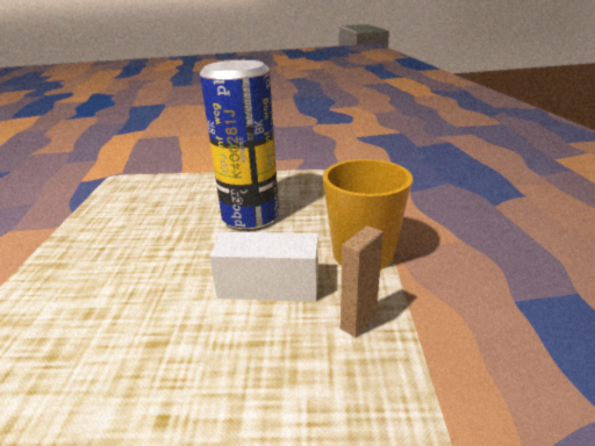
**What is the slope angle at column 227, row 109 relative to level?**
Roughly 90°.

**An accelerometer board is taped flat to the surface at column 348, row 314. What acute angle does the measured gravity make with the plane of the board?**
Roughly 0°.

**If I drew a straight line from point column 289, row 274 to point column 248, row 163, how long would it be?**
Roughly 4.1 inches.

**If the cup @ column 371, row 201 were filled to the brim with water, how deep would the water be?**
Roughly 2.4 inches.

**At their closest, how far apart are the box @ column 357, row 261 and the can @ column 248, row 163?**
Roughly 4.9 inches.

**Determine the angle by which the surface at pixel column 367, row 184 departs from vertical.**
Roughly 6°.

